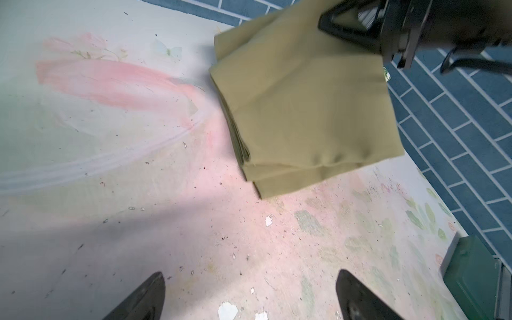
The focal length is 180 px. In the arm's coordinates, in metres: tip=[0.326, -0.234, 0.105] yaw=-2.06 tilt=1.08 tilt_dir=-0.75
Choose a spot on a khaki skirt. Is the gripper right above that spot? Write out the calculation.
Khaki skirt: at (304, 111)
Spot straight below the gripper: (207, 277)
Error right in the picture: about 0.075 m
Error up in the picture: about 0.159 m
Picture right, in the arm's axes = (cos(yaw), sin(yaw)) = (cos(-2.06), sin(-2.06)) = (-0.470, -0.883)
Picture up, in the arm's axes = (-sin(yaw), cos(yaw)) = (0.883, -0.470)
Move = error right * picture right + error up * picture up = 0.075 * (-0.470, -0.883) + 0.159 * (0.883, -0.470) = (0.105, -0.141) m
Target = tip + move = (0.326, -0.234) + (0.105, -0.141) = (0.431, -0.375) m
Distance to move = sqrt(0.105^2 + (-0.141)^2) = 0.176 m
Lined up (within 0.02 m)? 0.176 >= 0.02, so no
